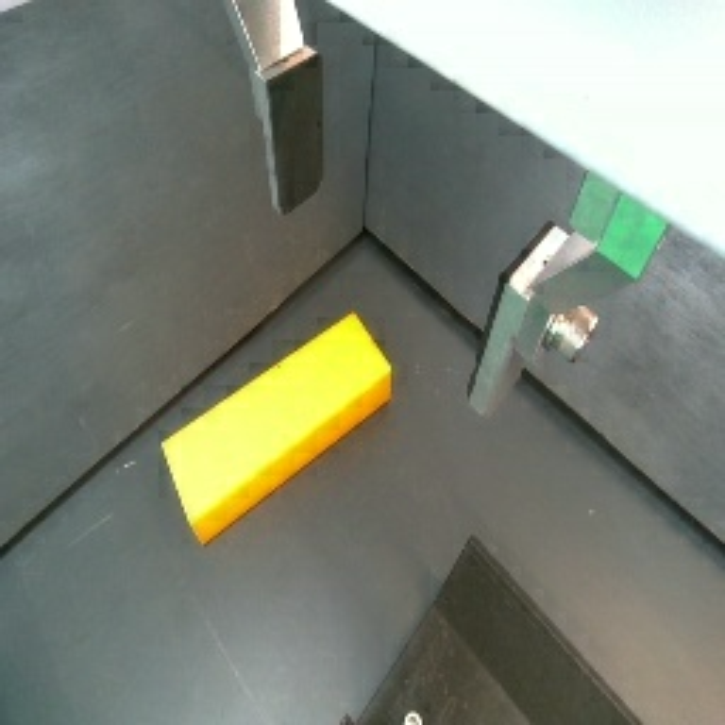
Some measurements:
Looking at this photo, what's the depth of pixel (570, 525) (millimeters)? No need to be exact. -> approx. 290 millimetres
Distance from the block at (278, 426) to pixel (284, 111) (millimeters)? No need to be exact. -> approx. 168 millimetres
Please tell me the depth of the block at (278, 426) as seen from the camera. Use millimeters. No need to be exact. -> approx. 288 millimetres
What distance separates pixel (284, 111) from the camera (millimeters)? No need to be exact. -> approx. 151 millimetres
